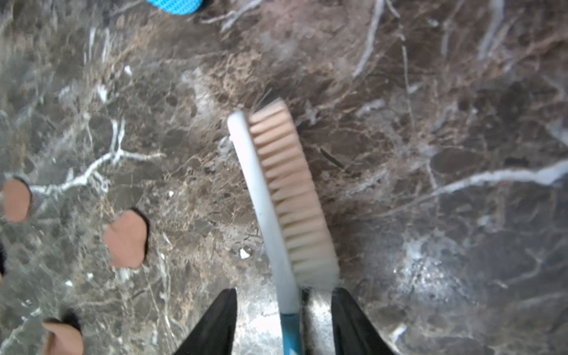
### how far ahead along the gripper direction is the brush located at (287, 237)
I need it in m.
0.023

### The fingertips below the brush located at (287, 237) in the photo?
yes

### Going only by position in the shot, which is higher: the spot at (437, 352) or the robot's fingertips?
the robot's fingertips

